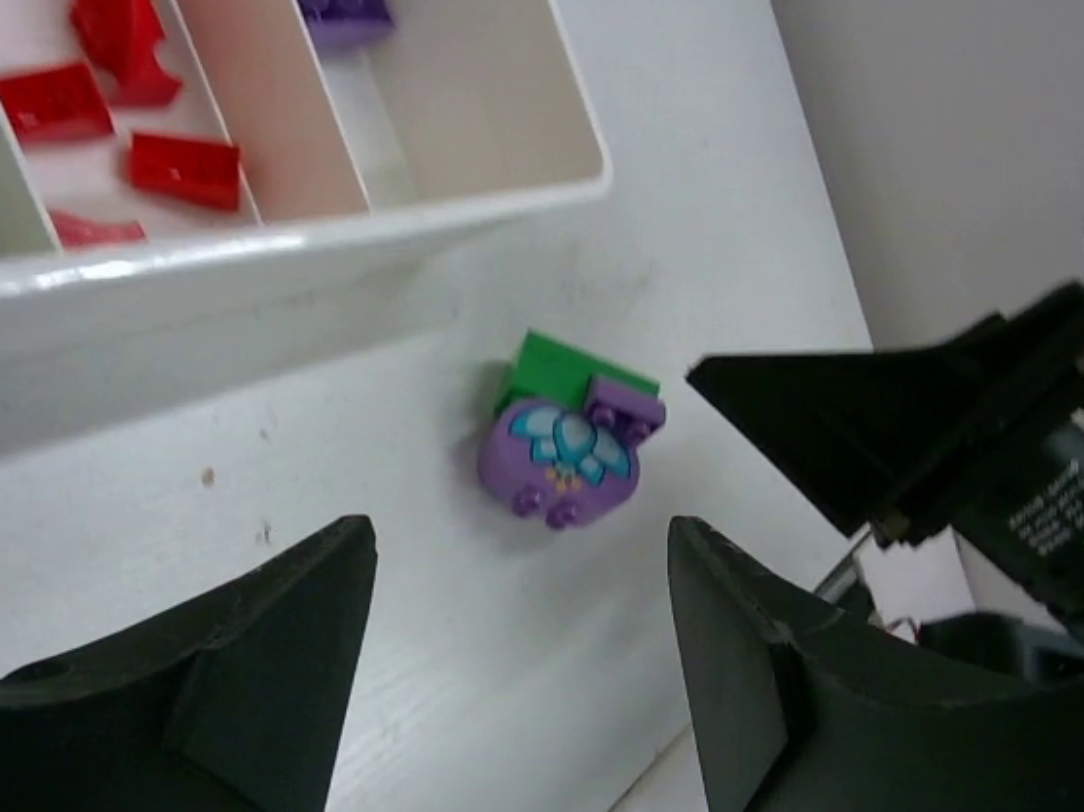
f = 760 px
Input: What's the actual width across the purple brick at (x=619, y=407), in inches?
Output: 0.8 in
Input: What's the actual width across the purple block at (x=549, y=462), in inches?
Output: 2.3 in
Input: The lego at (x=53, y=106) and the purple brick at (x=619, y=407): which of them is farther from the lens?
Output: the purple brick
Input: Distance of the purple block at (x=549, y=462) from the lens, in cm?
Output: 30.5 cm
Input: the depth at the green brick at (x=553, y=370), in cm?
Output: 32.1 cm
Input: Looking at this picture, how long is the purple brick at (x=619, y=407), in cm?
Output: 3.2 cm
